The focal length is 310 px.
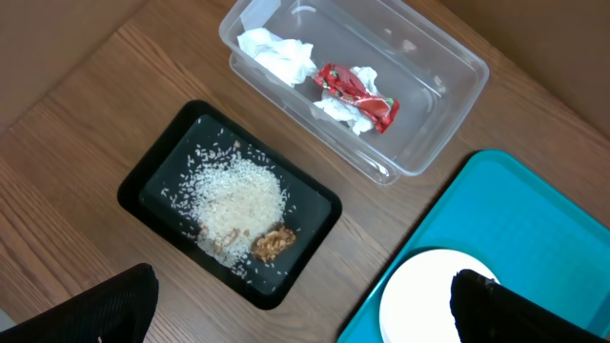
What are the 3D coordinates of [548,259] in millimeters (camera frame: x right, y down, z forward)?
(370, 133, 468)

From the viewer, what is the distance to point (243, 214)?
0.456 m

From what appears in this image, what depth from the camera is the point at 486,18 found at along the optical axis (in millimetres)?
490

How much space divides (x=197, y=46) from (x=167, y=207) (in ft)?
0.837

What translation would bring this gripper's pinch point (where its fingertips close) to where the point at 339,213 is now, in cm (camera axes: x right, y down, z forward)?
(5.0, 2.6, 35.8)

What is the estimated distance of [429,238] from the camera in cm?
46.5

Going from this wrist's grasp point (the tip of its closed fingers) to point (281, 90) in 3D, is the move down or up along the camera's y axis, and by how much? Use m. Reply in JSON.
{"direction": "up", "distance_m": 0.152}

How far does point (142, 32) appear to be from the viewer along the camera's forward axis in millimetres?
486

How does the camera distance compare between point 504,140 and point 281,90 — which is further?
point 504,140

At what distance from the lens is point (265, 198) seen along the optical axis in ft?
1.512

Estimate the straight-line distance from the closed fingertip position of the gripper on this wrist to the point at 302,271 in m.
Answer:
0.373

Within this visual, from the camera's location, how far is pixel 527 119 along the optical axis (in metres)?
0.499

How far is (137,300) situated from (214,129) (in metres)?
0.409

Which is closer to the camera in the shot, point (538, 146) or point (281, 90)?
point (281, 90)

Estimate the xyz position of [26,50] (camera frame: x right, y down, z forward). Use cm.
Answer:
(-36.8, -16.1, 40.3)

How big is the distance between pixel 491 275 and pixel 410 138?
238 millimetres

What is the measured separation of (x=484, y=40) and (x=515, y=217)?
0.968ft

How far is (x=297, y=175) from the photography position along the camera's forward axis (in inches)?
18.33

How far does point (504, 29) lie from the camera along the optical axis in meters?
0.481

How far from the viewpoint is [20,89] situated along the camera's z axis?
433 millimetres

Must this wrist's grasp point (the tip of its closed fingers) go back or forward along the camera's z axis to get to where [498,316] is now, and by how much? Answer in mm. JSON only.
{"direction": "back", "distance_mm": 21}

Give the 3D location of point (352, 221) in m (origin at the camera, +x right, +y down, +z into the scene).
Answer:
(0.069, 0.073, 0.464)

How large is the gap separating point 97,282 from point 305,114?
38.3 cm

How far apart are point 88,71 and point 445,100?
0.551 meters
